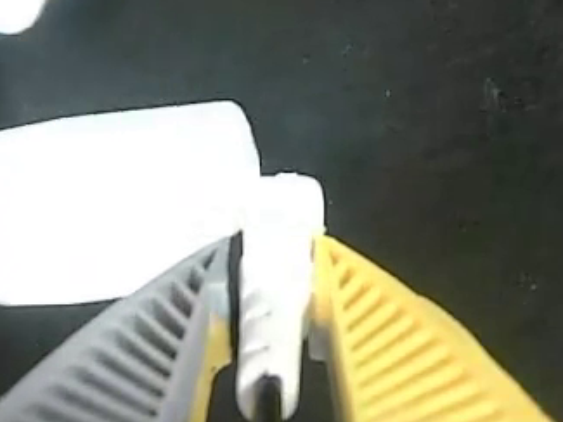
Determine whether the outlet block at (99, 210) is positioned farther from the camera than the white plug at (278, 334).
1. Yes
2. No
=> 1.
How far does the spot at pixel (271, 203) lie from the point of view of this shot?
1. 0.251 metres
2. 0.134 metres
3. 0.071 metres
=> 2.
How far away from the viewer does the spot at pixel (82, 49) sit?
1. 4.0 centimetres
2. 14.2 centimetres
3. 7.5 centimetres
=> 2.
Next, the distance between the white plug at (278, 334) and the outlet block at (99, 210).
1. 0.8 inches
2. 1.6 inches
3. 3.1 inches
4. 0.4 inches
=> 2.
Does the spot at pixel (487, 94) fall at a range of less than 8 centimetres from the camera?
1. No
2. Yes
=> 1.
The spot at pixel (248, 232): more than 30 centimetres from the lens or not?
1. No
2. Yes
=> 1.
